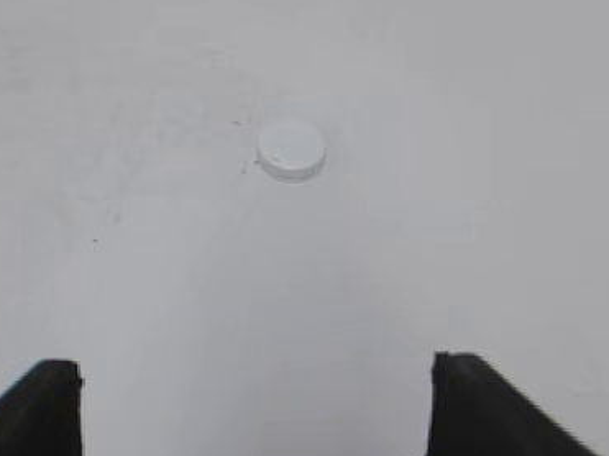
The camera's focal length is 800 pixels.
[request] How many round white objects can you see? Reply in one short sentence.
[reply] I can see one round white object.
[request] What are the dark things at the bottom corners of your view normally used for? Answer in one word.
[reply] Gripping
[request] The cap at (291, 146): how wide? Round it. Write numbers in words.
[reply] Four centimetres
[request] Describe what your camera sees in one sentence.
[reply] A small, round white disc that looks like a cap lies on a plain pale surface with a few dark specks, and two dark, blurry gripper fingers show at the bottom corners.
